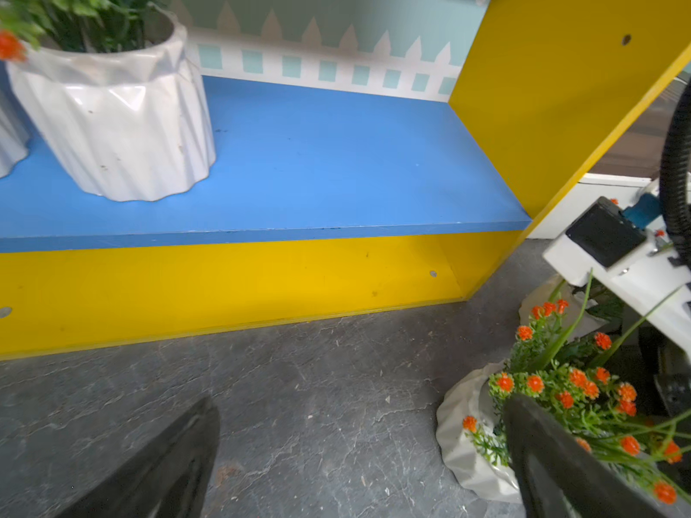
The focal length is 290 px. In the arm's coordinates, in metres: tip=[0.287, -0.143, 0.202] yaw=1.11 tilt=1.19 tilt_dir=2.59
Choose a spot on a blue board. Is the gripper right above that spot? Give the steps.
Blue board: at (322, 157)
Spot straight below the gripper: (309, 475)
Error right in the picture ≈ -0.023 m (measured parallel to the ground, though from here the point appears right of the landing spot)
Error up in the picture ≈ 0.202 m
Picture right, in the arm's axes = (cos(yaw), sin(yaw)) = (cos(1.11), sin(1.11)) = (0.445, 0.896)
Picture up, in the arm's axes = (-sin(yaw), cos(yaw)) = (-0.896, 0.445)
Move = error right × picture right + error up × picture up = -0.023 × (0.445, 0.896) + 0.202 × (-0.896, 0.445) = (-0.191, 0.069) m
Target = tip + move = (0.287, -0.143) + (-0.191, 0.069) = (0.096, -0.074) m
Length of the move = √((-0.191)² + 0.069²) = 0.203 m
Lined up (within 0.02 m)? 0.203 ≥ 0.02, so no
